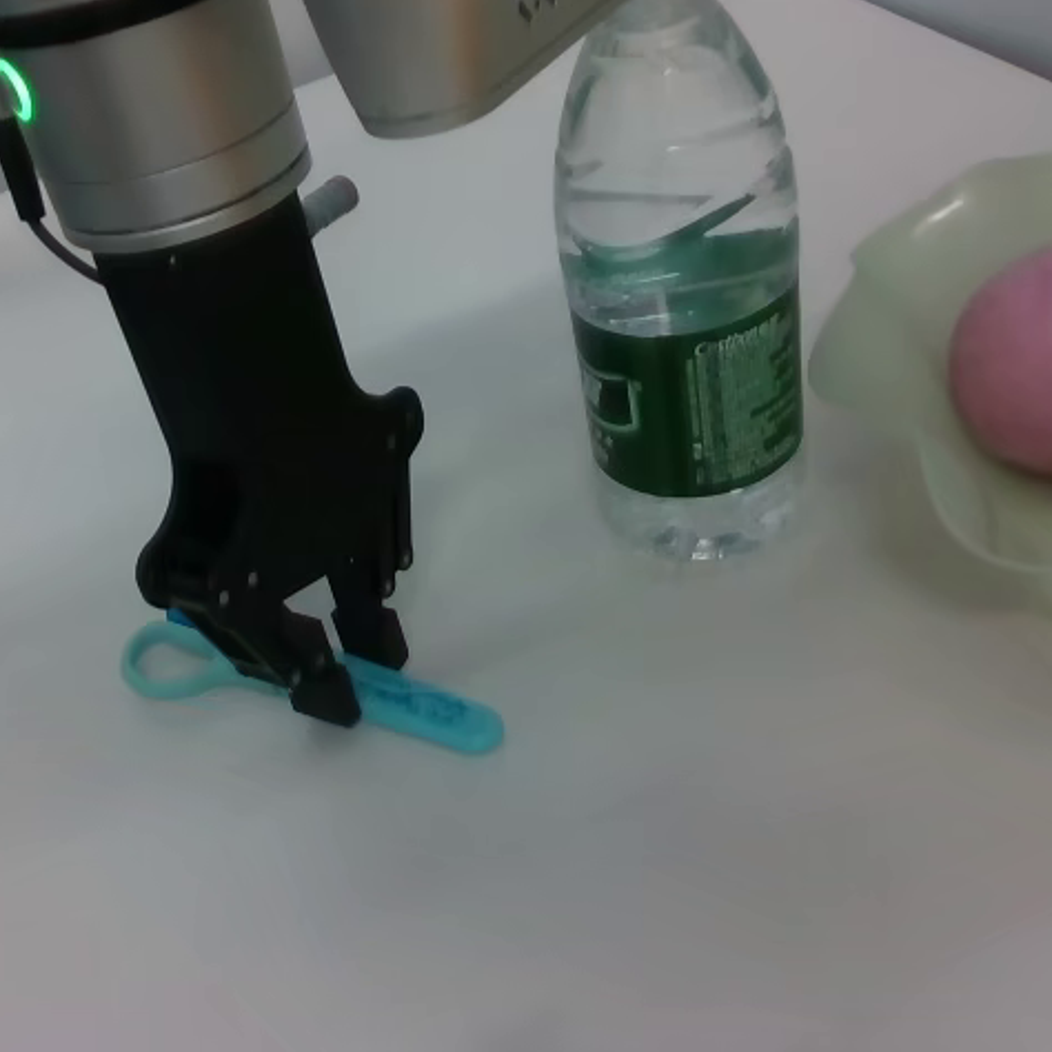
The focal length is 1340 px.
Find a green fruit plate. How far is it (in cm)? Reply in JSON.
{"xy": [915, 431], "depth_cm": 33.6}
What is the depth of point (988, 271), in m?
0.40
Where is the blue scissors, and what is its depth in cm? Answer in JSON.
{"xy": [431, 711], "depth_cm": 35.9}
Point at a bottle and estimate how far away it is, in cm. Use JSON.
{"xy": [682, 365], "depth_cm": 34.1}
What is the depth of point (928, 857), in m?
0.30
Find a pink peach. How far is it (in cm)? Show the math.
Position in the image: (1024, 353)
Edges: (1008, 267), (1008, 464)
Apparent size = 464 − 267 = 197 px
Actual size ≈ 5.4 cm
Distance = focal length × actual size / apparent size = 1340 × 5.4 / 197 = 36.7 cm
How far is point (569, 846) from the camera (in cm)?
32.4
